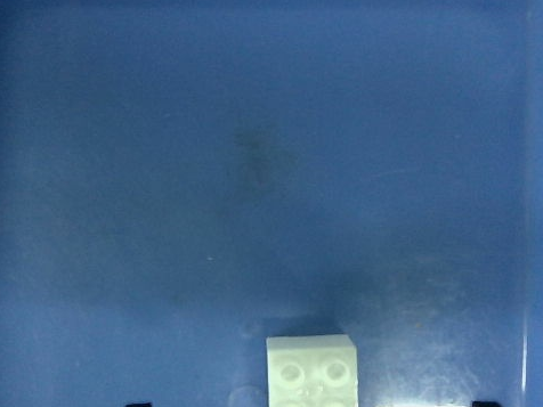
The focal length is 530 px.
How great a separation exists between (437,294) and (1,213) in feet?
0.582

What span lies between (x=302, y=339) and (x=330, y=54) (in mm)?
114

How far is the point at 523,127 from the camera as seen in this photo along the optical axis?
0.702 feet

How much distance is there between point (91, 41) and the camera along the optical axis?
0.691 ft

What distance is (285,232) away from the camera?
213 millimetres

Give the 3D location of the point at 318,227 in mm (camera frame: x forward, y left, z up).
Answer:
(213, -19, -10)

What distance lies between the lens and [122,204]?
0.211m

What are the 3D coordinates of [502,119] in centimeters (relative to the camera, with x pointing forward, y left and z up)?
(21.4, -9.3, 3.4)

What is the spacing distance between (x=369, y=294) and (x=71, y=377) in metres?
0.124

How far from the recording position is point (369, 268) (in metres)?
0.213

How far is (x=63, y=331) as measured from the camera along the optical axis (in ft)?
0.690

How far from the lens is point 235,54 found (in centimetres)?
21.2

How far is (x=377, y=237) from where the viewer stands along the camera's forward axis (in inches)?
8.40

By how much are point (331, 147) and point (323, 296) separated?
6.0cm

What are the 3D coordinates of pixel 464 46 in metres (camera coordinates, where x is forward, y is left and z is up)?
(0.214, -0.077, 0.063)

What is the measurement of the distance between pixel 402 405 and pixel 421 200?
0.277 ft

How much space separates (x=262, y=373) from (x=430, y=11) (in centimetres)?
16.0

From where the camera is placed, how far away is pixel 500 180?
0.214m
